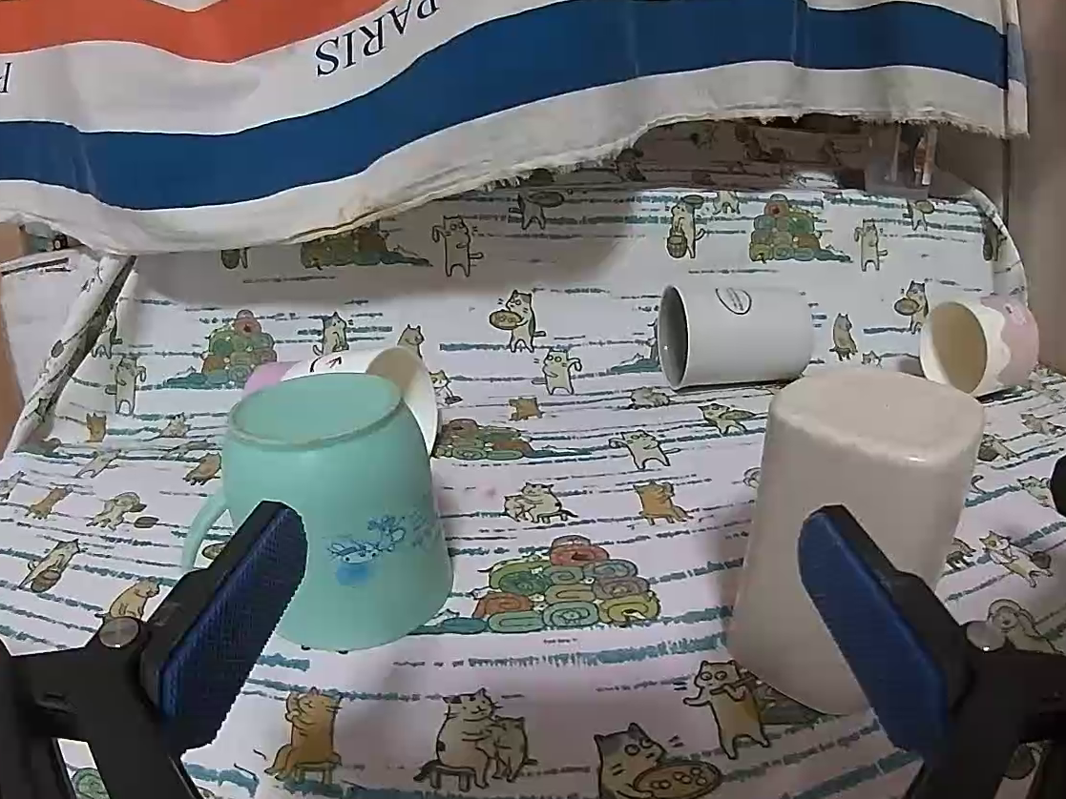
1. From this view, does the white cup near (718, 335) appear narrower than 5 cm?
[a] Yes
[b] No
b
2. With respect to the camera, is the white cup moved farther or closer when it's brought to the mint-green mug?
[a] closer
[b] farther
a
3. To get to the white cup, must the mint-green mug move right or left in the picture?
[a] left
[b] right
b
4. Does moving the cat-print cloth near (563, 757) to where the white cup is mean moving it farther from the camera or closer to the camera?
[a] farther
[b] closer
a
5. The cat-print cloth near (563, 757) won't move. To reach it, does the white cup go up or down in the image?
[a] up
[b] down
b
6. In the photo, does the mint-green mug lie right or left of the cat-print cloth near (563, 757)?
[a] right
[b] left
b
